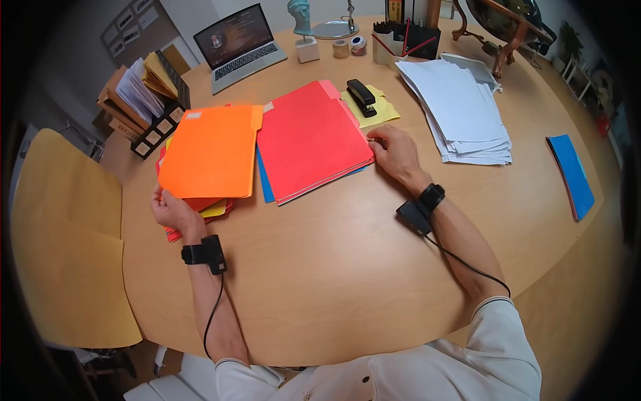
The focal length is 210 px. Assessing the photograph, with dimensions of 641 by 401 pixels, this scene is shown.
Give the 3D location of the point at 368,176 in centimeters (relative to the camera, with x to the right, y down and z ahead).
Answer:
(9.3, -4.5, 41.0)

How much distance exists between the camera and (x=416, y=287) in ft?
1.052

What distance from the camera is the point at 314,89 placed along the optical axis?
50.4 cm

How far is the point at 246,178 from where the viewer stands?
0.403m

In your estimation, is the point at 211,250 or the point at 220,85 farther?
the point at 220,85

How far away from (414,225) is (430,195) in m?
0.062

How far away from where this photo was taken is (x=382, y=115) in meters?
0.459

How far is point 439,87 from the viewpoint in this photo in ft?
1.390

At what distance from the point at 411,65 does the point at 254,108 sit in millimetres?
463

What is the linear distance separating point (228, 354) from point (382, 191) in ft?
1.413

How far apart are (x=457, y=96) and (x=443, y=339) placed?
576 mm

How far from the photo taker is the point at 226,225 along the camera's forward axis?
426mm

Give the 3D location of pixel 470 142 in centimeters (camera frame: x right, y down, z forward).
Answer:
(34.6, -12.9, 37.7)

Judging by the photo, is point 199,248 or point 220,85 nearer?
point 199,248

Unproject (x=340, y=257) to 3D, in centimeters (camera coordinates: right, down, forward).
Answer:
(3.3, 10.7, 36.4)

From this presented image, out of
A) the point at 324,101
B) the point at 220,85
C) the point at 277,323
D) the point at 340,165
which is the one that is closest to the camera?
the point at 277,323

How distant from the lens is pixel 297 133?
458mm

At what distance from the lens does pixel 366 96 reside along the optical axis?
43.1 cm

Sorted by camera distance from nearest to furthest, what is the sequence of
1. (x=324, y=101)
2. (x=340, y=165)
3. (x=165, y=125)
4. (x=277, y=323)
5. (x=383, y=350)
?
(x=383, y=350), (x=277, y=323), (x=340, y=165), (x=324, y=101), (x=165, y=125)

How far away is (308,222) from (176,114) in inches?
23.47

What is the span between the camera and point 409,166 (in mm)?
347

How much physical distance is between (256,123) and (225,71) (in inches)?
16.40

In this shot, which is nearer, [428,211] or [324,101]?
[428,211]
